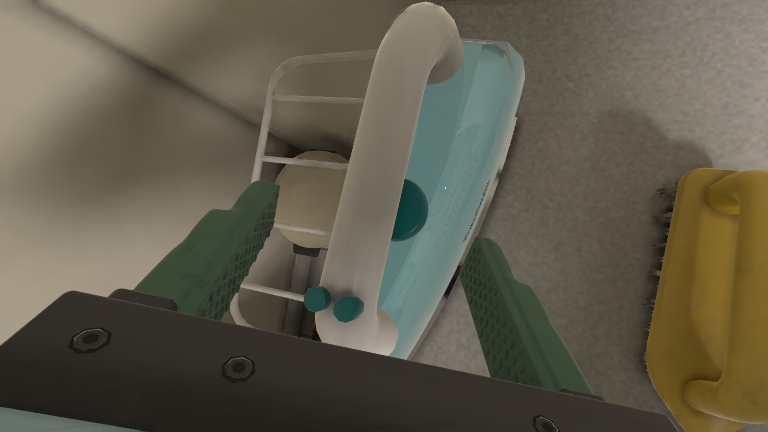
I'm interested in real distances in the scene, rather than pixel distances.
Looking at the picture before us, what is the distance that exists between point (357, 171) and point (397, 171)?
0.02 meters

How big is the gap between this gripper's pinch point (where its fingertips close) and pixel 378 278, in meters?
0.04

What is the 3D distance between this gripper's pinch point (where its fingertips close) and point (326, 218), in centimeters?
74.6

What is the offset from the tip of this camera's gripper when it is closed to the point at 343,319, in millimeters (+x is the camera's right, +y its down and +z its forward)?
(-15, 41, 17)

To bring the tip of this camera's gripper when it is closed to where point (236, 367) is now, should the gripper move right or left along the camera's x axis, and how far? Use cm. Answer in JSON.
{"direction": "left", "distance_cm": 1.8}

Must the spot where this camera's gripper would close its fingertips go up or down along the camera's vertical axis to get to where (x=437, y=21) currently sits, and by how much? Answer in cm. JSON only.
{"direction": "up", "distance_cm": 10.8}

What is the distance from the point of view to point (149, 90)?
669mm

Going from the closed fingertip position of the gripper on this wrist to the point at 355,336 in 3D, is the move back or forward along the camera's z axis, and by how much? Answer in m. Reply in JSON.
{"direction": "forward", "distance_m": 0.032}

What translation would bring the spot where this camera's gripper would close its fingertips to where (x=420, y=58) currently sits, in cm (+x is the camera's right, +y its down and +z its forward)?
(2.1, -8.3, 2.7)

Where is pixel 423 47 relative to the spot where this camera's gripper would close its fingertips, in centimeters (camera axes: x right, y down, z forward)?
(2.3, -8.9, 2.9)

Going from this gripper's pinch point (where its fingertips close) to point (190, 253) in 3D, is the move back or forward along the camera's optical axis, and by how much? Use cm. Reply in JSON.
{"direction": "back", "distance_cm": 6.0}

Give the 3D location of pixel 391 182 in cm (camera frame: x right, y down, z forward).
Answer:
(0.4, -1.6, 17.9)

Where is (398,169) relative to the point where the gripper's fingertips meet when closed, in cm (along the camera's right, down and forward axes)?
(1.1, -2.9, 2.9)

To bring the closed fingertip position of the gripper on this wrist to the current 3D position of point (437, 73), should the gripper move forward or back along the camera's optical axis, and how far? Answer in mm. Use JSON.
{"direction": "forward", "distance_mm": 78}

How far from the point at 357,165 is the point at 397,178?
21 mm

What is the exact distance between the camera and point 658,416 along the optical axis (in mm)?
71

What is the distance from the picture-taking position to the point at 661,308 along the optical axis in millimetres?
228

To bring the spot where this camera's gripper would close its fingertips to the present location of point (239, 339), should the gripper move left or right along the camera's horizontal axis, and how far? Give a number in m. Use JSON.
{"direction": "left", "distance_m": 0.020}

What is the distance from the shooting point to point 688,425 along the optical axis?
8.56 inches

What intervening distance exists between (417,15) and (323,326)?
0.17 metres
